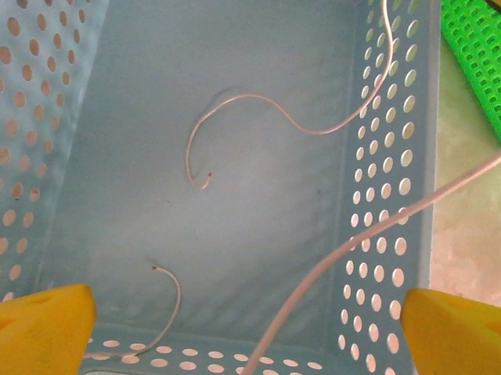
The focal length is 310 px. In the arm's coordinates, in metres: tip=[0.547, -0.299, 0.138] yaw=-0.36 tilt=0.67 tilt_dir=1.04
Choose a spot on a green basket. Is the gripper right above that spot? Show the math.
Green basket: at (470, 21)
Going straight down, the gripper lands at: (224, 276)
Gap right in the image ≈ 0.164 m
Gap up in the image ≈ 0.174 m
Image right, in the arm's axes = (cos(yaw), sin(yaw)) = (cos(-0.36), sin(-0.36)) = (0.936, -0.352)
Image up, in the arm's axes = (-sin(yaw), cos(yaw)) = (0.352, 0.936)
Move = gap right · image right + gap up · image up = 0.164 · (0.936, -0.352) + 0.174 · (0.352, 0.936) = (0.215, 0.105) m
Goal = tip + move = (0.547, -0.299) + (0.215, 0.105) = (0.762, -0.194) m
Length of the move = √(0.215² + 0.105²) = 0.239 m
Lined up (within 0.02 m)? 0.239 ≥ 0.02, so no
